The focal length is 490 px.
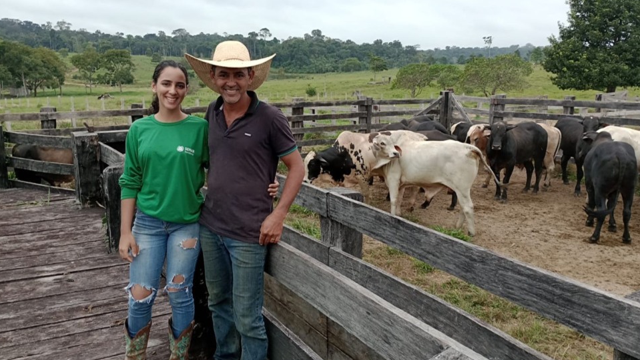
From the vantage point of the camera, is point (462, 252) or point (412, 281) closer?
point (462, 252)

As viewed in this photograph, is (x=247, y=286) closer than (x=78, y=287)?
Yes

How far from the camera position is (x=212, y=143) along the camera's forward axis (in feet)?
8.14

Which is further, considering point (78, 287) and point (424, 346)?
point (78, 287)

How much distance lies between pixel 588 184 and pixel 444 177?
92.0 inches

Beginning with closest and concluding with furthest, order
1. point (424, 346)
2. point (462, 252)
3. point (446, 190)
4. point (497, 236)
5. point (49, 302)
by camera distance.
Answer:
point (424, 346) < point (462, 252) < point (49, 302) < point (497, 236) < point (446, 190)

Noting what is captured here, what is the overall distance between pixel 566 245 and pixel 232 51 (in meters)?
6.37

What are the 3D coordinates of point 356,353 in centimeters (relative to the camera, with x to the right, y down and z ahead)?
(24, 115, 326)

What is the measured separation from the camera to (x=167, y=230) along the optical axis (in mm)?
2647

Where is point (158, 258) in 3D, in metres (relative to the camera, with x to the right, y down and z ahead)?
(-0.89, 0.43, 2.69)

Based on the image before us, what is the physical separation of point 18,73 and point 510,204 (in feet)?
221

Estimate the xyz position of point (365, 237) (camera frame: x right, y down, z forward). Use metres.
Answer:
(0.65, 0.82, 7.02)

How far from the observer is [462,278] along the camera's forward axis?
2.31 meters

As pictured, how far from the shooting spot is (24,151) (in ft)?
28.1

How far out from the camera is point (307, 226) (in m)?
7.01

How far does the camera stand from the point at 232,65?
2355mm

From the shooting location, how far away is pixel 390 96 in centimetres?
4387

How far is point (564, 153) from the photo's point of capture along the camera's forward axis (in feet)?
37.1

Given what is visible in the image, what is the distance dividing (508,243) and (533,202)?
299 cm

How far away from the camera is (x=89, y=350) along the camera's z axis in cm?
304

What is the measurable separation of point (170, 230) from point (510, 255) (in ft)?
17.6

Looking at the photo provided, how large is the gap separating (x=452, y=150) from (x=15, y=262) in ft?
19.4

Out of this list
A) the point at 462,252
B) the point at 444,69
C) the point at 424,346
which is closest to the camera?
the point at 424,346
